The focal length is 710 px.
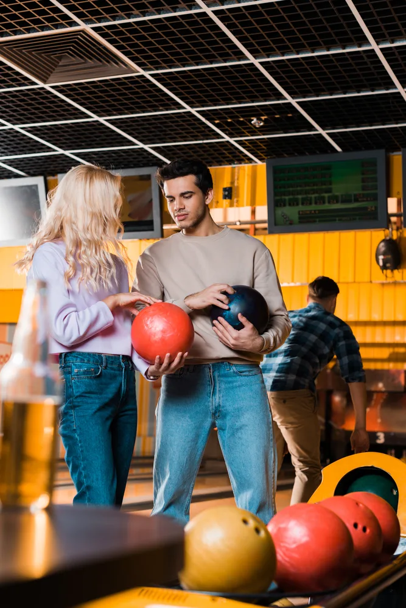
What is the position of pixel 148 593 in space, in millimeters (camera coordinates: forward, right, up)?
(1257, -97, -512)

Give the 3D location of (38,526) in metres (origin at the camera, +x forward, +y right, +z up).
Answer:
(0.71, -0.16, -0.22)

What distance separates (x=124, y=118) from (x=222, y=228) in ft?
9.30

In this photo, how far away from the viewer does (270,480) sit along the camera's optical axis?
2650mm

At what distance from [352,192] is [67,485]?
3.54 metres

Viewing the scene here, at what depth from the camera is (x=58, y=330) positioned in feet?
7.52

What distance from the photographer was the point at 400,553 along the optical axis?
200 centimetres

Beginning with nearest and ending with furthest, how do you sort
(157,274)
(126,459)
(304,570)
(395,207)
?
(304,570)
(126,459)
(157,274)
(395,207)

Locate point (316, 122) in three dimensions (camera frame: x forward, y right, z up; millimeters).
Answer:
(5477, 876, 1396)

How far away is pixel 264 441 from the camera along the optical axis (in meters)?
2.64

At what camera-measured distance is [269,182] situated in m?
6.07

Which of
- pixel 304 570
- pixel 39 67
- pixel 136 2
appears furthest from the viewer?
pixel 39 67

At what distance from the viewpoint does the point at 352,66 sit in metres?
4.44

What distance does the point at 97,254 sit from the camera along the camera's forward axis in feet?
7.97

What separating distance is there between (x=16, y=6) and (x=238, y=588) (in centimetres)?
341

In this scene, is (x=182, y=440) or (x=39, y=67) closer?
(x=182, y=440)

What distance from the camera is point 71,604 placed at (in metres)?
0.63

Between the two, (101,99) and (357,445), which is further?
(101,99)

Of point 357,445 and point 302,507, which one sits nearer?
point 302,507

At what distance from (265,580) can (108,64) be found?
154 inches

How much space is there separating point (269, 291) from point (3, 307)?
6490 mm

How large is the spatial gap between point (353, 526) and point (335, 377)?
6510 millimetres

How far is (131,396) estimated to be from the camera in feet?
8.04
